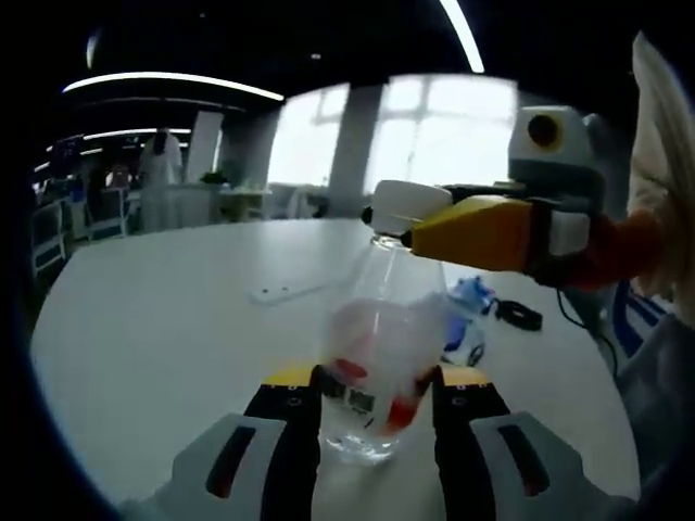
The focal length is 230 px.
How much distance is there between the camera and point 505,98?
67.84 inches

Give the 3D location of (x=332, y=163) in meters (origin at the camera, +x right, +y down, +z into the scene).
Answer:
(-0.527, -1.516, 3.074)

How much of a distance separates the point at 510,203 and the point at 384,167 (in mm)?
2889

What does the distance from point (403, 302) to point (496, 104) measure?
289.2cm

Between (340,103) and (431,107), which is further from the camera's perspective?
(340,103)

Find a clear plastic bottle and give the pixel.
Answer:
[378,338]

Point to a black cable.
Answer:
[522,315]

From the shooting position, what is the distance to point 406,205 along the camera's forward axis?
0.264 ft

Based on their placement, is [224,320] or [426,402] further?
[224,320]

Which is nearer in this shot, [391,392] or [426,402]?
[391,392]

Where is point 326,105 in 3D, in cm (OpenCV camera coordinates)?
(-68.5, -258.6, 297.2)

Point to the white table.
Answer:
[163,327]

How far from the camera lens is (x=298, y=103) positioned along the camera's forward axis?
3.270 metres

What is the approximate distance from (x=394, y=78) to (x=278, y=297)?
3.346 m

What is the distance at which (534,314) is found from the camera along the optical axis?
402mm

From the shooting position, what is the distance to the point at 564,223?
7.1 cm

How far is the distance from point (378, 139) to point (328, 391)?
3079mm

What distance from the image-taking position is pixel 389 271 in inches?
3.46

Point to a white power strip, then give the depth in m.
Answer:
[291,288], 0.371 m

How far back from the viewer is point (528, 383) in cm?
21.6

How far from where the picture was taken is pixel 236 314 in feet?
0.867
